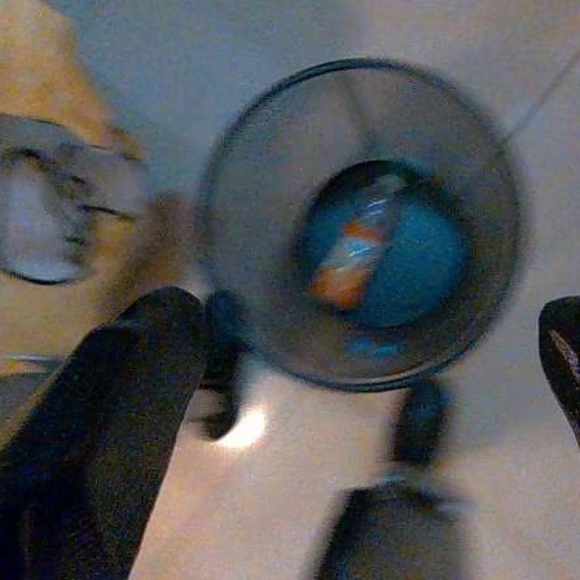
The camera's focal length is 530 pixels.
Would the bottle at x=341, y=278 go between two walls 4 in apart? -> Yes.
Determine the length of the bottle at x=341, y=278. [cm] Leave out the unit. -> 16.9
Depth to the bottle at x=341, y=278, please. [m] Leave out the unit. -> 0.614
